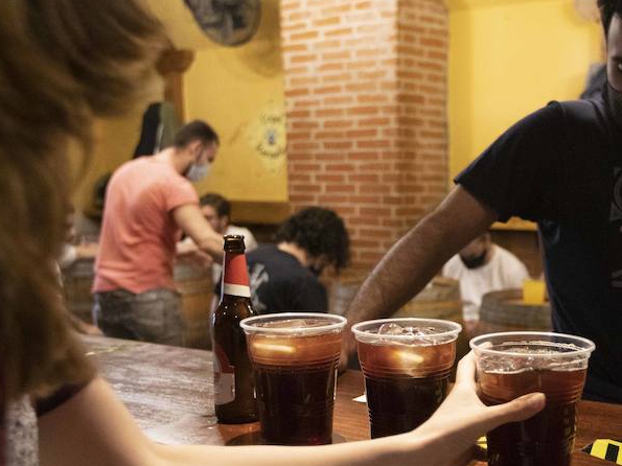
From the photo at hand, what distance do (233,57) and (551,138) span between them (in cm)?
553

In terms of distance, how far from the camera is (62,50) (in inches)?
24.4

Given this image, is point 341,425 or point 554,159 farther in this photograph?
point 554,159

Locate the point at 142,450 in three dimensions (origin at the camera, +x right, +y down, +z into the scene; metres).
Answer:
(-0.18, 0.23, 0.91)

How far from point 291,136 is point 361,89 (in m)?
0.68

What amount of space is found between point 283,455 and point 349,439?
37cm

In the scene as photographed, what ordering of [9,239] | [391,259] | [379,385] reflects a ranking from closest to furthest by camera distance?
[9,239] → [379,385] → [391,259]

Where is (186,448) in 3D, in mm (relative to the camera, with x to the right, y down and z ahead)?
(-139, 244, 971)

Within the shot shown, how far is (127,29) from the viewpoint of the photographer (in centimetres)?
67

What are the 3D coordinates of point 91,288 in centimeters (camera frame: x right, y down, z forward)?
(-146, 39, 595)

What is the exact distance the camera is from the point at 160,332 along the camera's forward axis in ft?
16.1

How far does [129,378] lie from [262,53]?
5.46 metres

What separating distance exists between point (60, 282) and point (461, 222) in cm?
146

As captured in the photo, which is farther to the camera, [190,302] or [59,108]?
[190,302]

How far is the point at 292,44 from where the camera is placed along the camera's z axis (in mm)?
6364

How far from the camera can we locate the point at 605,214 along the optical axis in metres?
1.98

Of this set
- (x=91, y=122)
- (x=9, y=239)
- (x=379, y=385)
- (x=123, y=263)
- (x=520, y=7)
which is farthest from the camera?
(x=520, y=7)

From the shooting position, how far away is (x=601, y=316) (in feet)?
6.52

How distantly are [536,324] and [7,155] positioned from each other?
3391 mm

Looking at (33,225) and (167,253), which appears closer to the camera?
(33,225)

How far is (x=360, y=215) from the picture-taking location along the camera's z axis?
6.01 m

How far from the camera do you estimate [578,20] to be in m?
5.55

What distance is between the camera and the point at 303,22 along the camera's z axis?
248 inches
